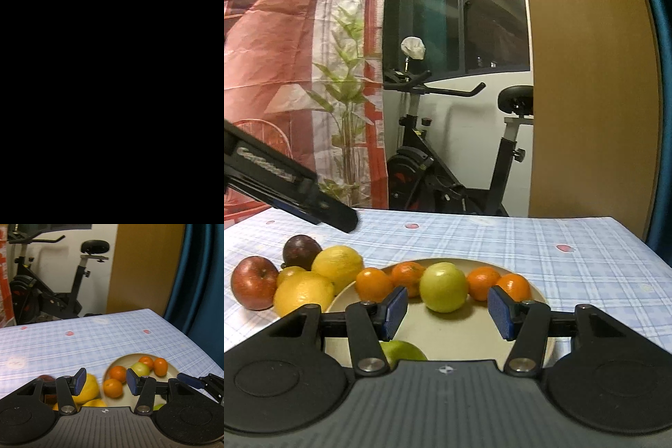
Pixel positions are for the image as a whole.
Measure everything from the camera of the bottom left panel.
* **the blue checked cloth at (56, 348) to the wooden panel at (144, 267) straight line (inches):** 20.3
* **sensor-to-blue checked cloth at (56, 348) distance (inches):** 13.0
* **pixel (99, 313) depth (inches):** 54.3
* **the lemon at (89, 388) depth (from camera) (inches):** 7.9
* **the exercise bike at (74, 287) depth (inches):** 36.6
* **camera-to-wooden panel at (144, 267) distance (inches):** 21.2
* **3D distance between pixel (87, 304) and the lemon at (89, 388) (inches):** 47.8
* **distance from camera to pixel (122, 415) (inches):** 2.2
